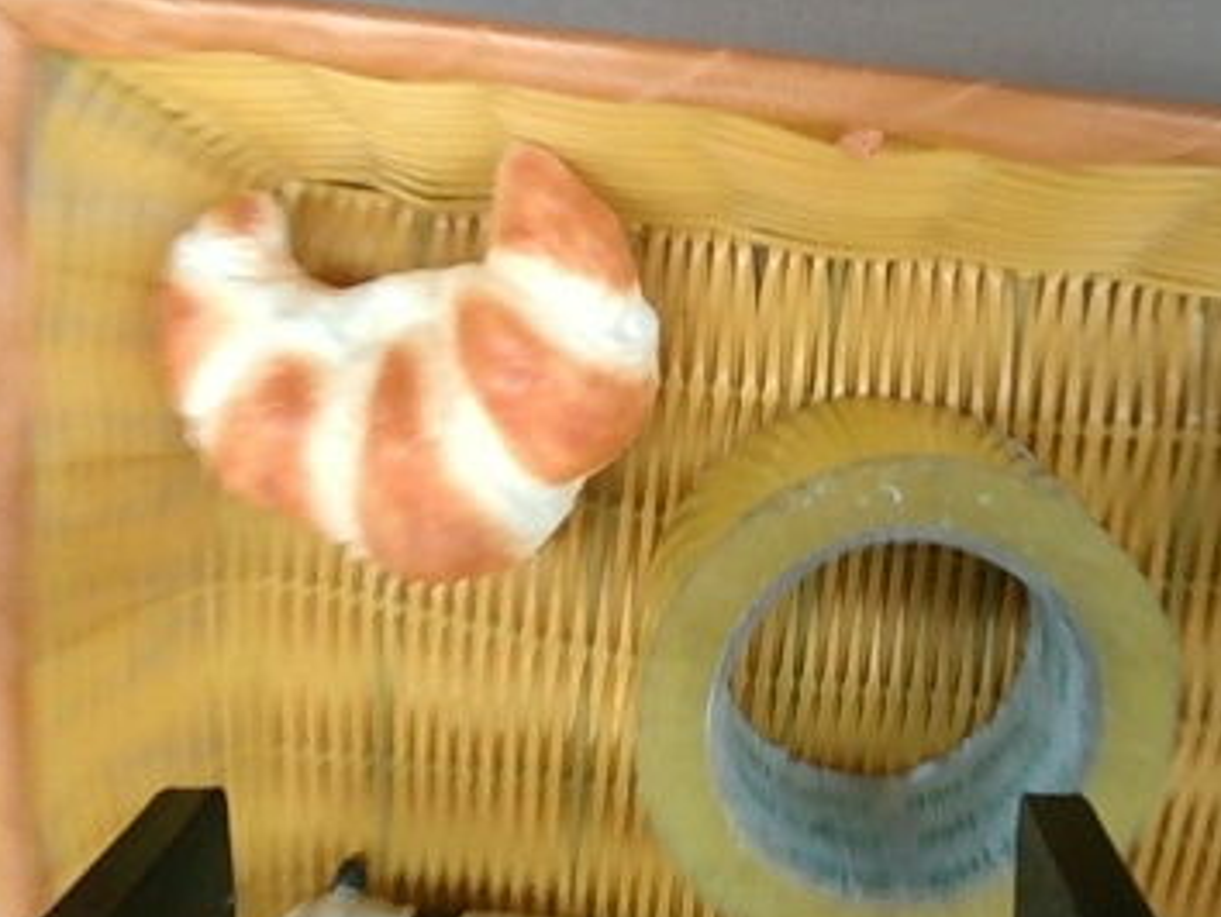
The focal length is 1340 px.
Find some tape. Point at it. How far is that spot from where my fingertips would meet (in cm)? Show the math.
Where the fingertips would meet: at (623, 871), depth ≈ 16.4 cm
Tape: at (870, 870), depth ≈ 29.2 cm
Forward = object depth - fingertip depth = 29.2 - 16.4 = 12.8 cm
Right of the fingertips ≈ 4.6 cm
Down from the fingertips ≈ 4.8 cm
Distance = √(forward² + right² + down²) = √(12.8² + 4.6² + 4.8²) = 14.4 cm
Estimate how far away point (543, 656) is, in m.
0.32
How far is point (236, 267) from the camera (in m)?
0.27
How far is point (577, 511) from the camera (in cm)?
31.2
